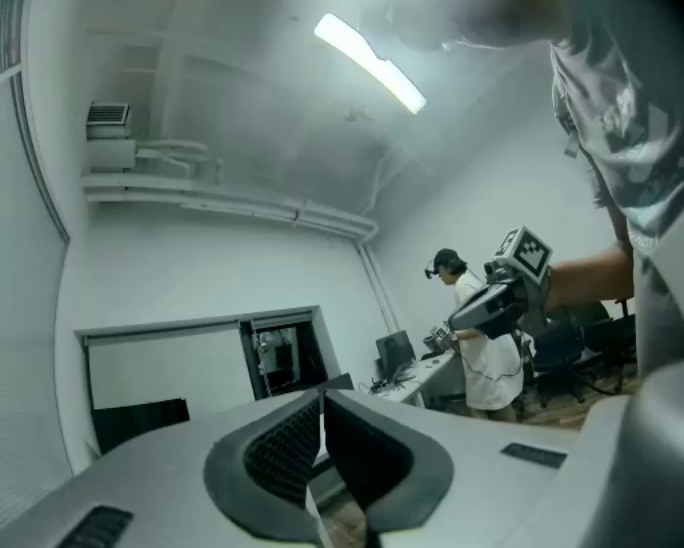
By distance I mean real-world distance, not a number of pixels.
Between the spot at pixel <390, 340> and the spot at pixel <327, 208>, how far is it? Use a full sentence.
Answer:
The Euclidean distance from the spot at pixel <327, 208> to the spot at pixel <390, 340> measures 1.72 metres.
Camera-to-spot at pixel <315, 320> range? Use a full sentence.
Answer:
The distance between the lens and the spot at pixel <315, 320> is 2.18 metres.
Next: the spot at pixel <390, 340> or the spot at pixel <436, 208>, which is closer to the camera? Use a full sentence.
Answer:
Of the spot at pixel <436, 208> and the spot at pixel <390, 340>, the one nearer the lens is the spot at pixel <390, 340>.
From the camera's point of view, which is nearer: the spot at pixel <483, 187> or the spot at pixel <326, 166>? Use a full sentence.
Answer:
The nearer to the camera, of the spot at pixel <483, 187> and the spot at pixel <326, 166>, is the spot at pixel <483, 187>.
